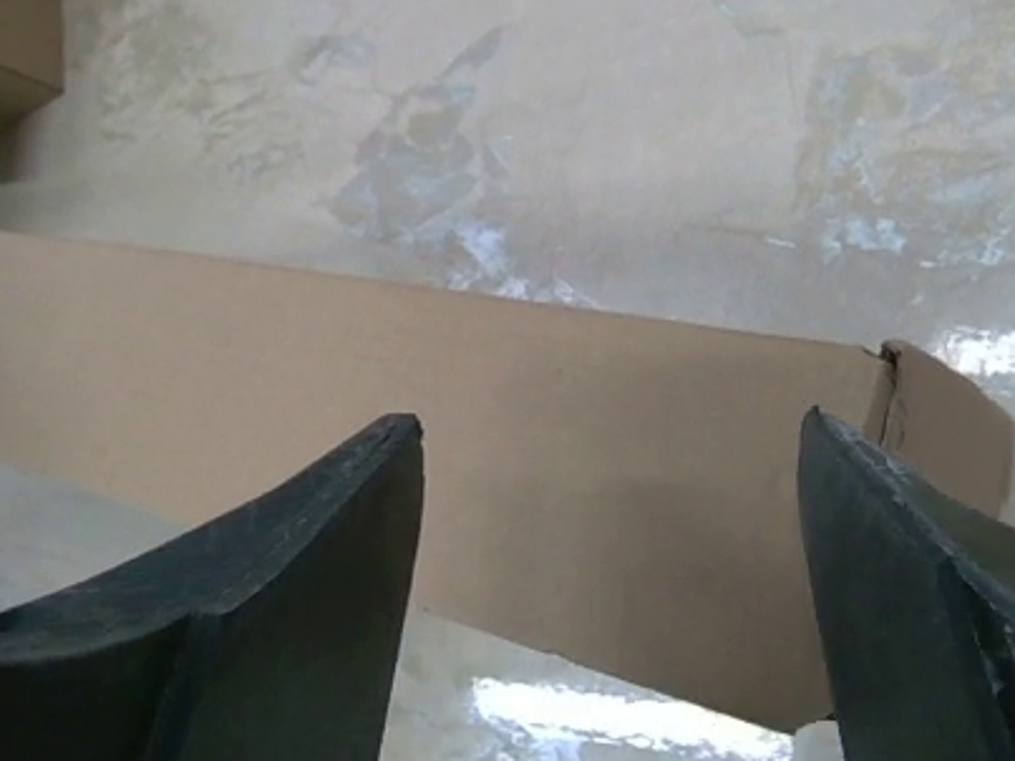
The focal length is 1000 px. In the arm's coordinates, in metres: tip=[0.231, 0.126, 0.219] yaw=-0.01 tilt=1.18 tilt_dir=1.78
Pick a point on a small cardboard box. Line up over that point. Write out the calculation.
Small cardboard box: at (613, 525)
Going straight down, the gripper lands at: (667, 449)
Offset right in the picture ≈ -0.010 m
Offset up in the picture ≈ -0.012 m
Picture right, in the arm's axes = (cos(yaw), sin(yaw)) = (cos(-0.01), sin(-0.01)) = (1.000, -0.010)
Picture up, in the arm's axes = (-sin(yaw), cos(yaw)) = (0.010, 1.000)
Move = offset right × picture right + offset up × picture up = -0.010 × (1.000, -0.010) + (-0.012) × (0.010, 1.000) = (-0.010, -0.012) m
New position = tip + move = (0.231, 0.126) + (-0.010, -0.012) = (0.221, 0.114) m
Length of the move = √((-0.010)² + (-0.012)²) = 0.016 m
Lined up before moving (within 0.02 m)? 0.016 < 0.02, so yes
